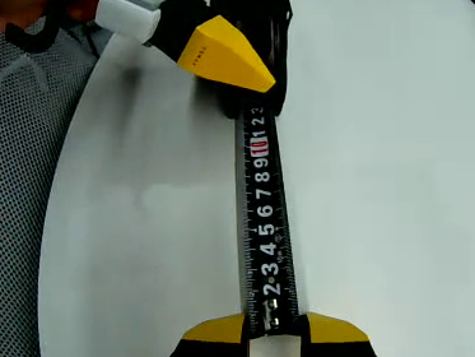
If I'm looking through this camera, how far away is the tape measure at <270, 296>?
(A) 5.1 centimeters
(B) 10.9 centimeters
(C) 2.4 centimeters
(B) 10.9 centimeters
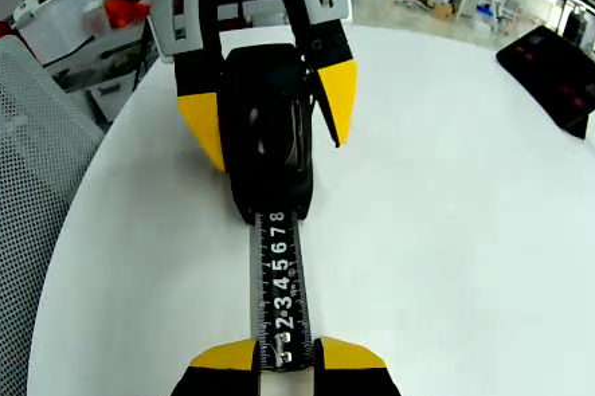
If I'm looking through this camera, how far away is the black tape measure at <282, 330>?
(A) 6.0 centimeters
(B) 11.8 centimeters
(B) 11.8 centimeters
